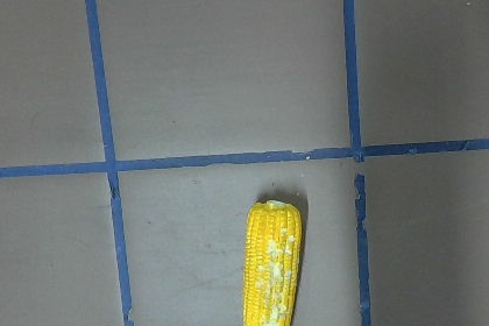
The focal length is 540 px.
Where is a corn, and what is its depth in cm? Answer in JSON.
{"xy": [274, 222], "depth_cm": 48.7}
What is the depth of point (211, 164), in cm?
51.6
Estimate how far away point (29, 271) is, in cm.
53.5
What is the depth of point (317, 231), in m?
0.52
